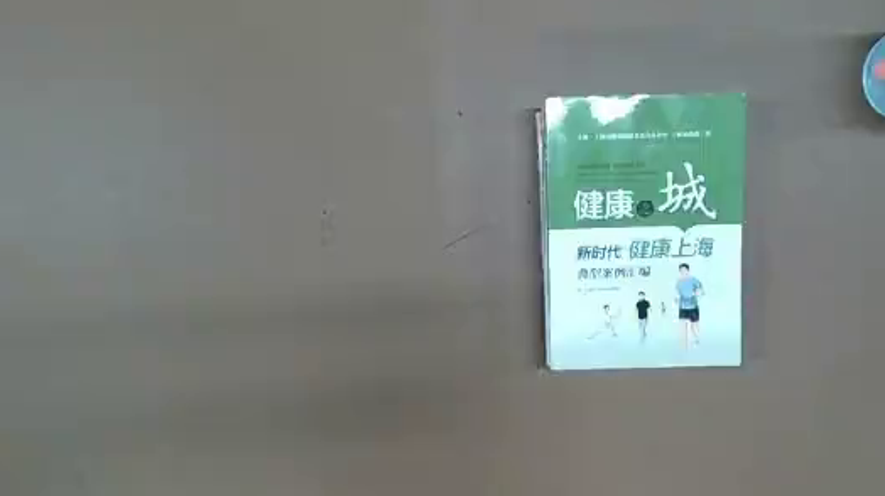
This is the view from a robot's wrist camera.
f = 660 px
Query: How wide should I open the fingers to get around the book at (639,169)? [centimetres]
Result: Probably around 17.7 centimetres.
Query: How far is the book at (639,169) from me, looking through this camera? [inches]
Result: It's roughly 22.3 inches from the lens.
